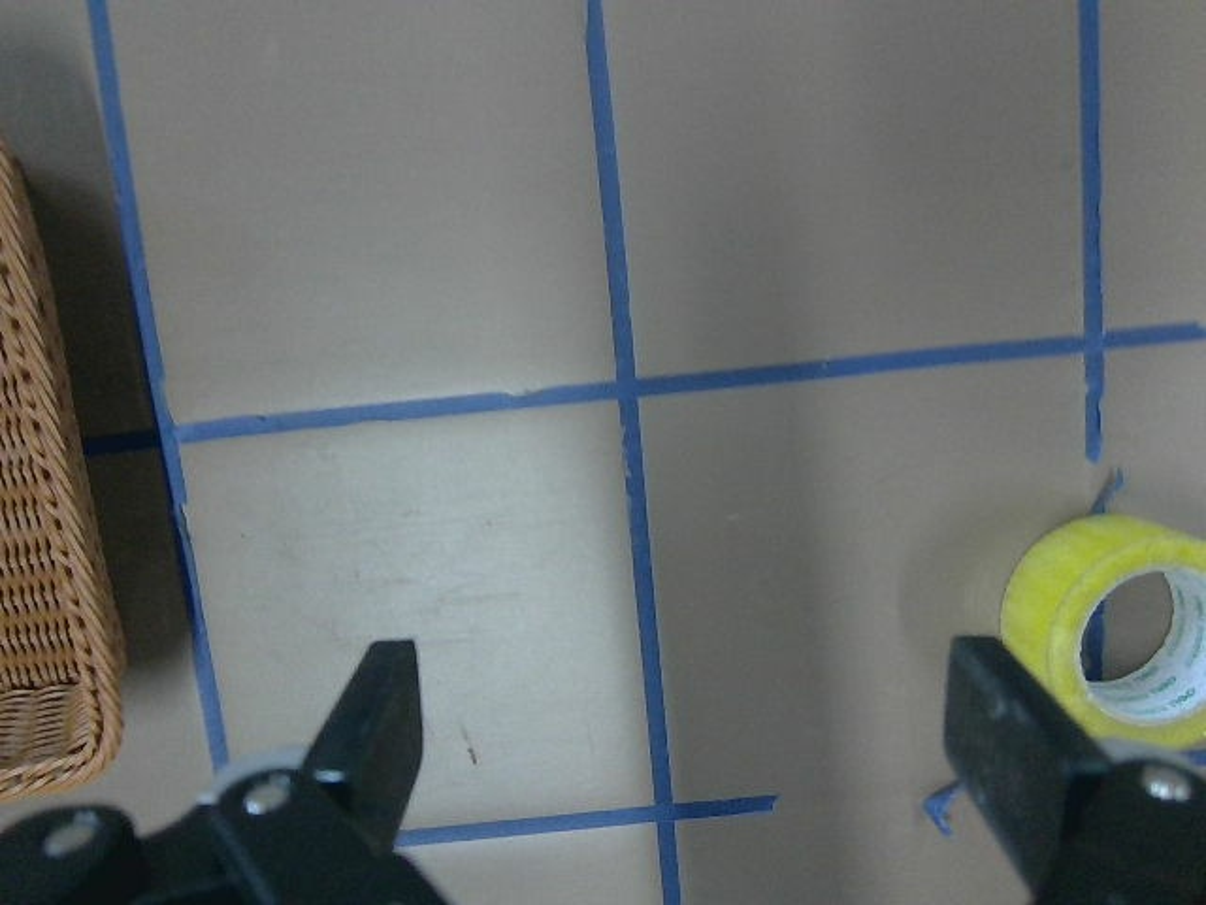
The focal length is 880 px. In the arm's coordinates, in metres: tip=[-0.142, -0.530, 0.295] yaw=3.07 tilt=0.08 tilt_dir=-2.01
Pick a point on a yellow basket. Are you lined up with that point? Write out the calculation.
Yellow basket: pixel (51, 726)
Where the gripper would land: (639, 447)
Gap right in the picture ≈ -0.290 m
Gap up in the picture ≈ -0.126 m
Picture right, in the arm's axes = (cos(yaw), sin(yaw)) = (cos(3.07), sin(3.07)) = (-0.997, 0.072)
Picture up, in the arm's axes = (-sin(yaw), cos(yaw)) = (-0.072, -0.997)
Move = gap right × picture right + gap up × picture up = -0.290 × (-0.997, 0.072) + (-0.126) × (-0.072, -0.997) = (0.298, 0.105) m
Goal = tip + move = (-0.142, -0.530) + (0.298, 0.105) = (0.156, -0.425) m
Distance to move = √(0.298² + 0.105²) = 0.316 m
Lined up (within 0.02 m)? 0.316 ≥ 0.02, so no
